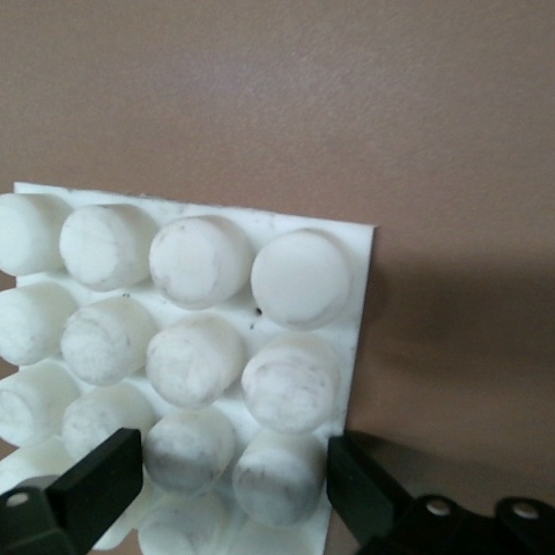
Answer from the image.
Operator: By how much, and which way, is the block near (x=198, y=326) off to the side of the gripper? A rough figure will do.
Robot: My estimate is 1 centimeter to the left.
